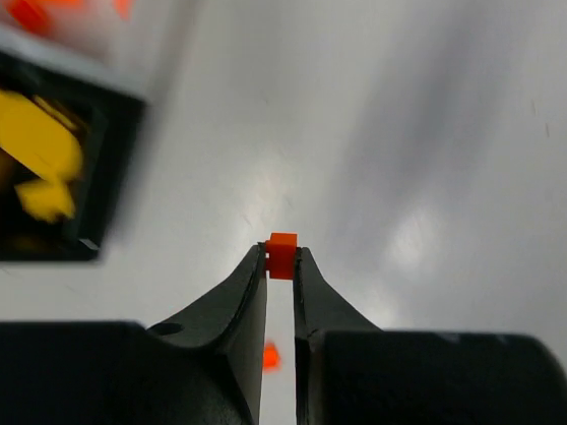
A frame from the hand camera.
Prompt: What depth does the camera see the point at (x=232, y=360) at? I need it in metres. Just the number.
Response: 0.072

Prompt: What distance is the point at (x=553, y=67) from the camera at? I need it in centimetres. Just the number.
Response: 24.7

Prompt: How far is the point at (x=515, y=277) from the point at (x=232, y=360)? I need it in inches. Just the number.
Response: 10.5

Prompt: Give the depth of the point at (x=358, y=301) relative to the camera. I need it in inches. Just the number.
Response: 11.5

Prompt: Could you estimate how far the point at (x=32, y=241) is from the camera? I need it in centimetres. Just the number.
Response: 25.7

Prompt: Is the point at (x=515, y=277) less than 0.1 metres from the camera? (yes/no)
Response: No

